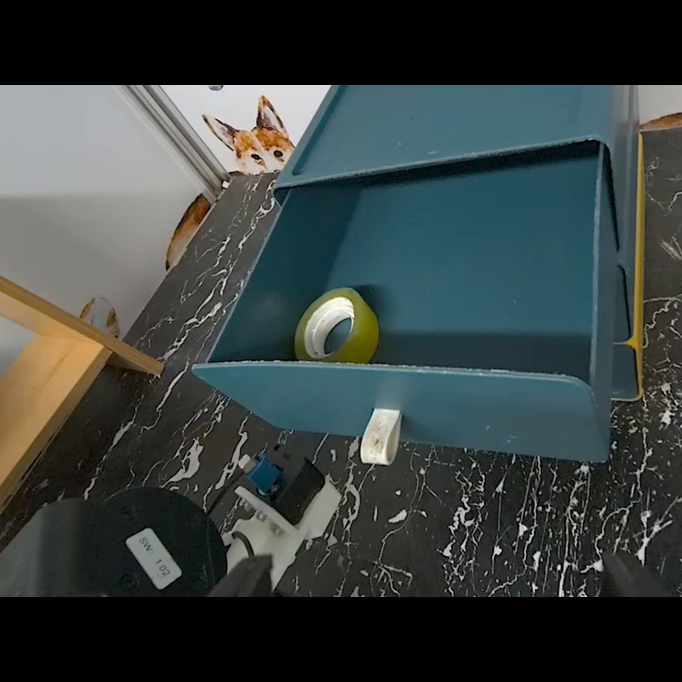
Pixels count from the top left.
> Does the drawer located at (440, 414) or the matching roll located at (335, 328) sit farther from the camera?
matching roll
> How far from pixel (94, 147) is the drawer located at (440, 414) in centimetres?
72.8
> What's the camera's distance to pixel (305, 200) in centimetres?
32.2
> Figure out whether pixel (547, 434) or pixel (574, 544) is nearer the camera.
pixel (547, 434)
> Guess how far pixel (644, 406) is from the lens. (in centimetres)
34.2
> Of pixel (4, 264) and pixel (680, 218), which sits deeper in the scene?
pixel (4, 264)
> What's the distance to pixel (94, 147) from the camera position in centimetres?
76.8
